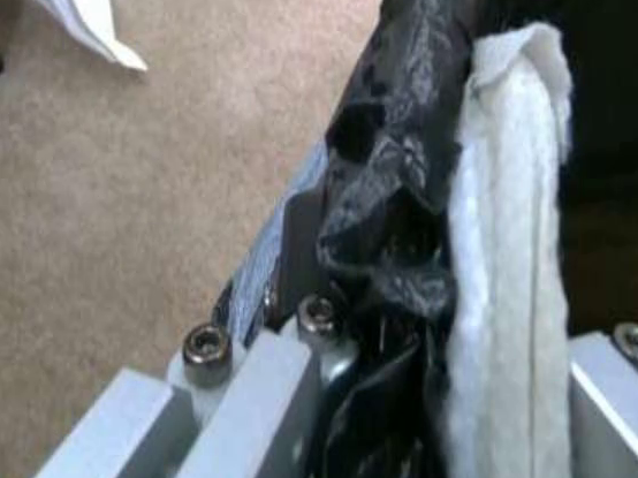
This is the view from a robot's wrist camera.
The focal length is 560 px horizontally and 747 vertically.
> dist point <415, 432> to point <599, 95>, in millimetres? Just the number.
130
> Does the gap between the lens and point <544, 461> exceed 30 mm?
yes
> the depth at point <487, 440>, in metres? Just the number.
0.083
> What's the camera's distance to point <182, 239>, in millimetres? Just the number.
507
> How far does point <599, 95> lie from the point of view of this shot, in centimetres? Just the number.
18.1
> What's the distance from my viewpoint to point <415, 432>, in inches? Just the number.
3.7
